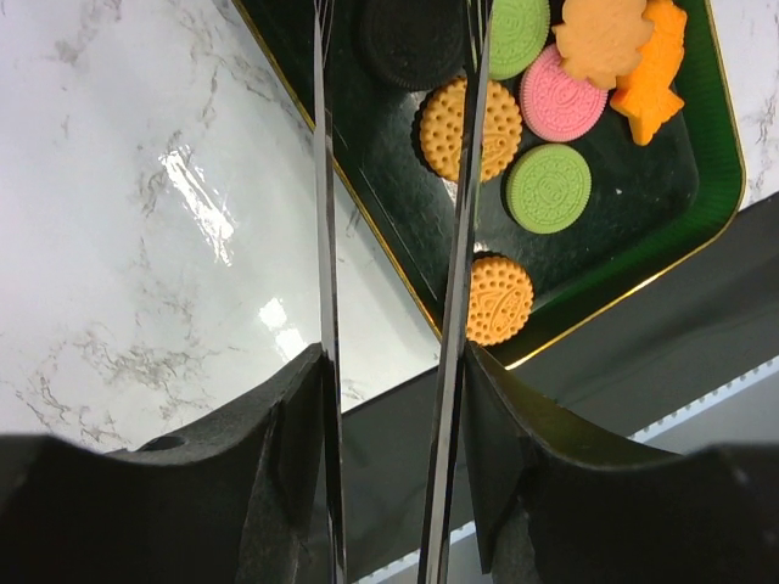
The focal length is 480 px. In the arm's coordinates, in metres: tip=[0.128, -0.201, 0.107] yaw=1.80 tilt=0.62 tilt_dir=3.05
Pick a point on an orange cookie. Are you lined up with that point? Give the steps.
Orange cookie: at (502, 288)
Spot straight below the gripper: (351, 274)
Error right in the image ~ 0.076 m
Error up in the image ~ -0.009 m
Image right, in the arm's axes = (cos(yaw), sin(yaw)) = (cos(1.80), sin(1.80)) = (-0.227, 0.974)
Image up, in the arm's axes = (-sin(yaw), cos(yaw)) = (-0.974, -0.227)
Move = error right * image right + error up * image up = 0.076 * (-0.227, 0.974) + (-0.009) * (-0.974, -0.227) = (-0.008, 0.076) m
Goal = tip + move = (0.128, -0.201) + (-0.008, 0.076) = (0.120, -0.125) m
Distance to move = sqrt((-0.008)**2 + 0.076**2) = 0.076 m
Lined up (within 0.02 m)? 0.076 >= 0.02, so no
